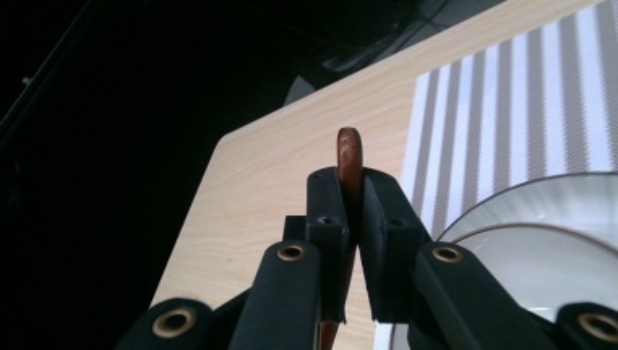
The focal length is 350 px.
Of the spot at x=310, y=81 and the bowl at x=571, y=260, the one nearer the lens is the bowl at x=571, y=260.
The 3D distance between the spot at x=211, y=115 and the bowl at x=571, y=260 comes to 1420 mm.
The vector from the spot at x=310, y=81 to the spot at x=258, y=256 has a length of 1339 mm.
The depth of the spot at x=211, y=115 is 1440 mm.
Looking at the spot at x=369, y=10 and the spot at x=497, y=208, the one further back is the spot at x=369, y=10.
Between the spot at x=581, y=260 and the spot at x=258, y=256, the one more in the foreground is the spot at x=581, y=260.
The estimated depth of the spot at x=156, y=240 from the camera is 1236 mm.
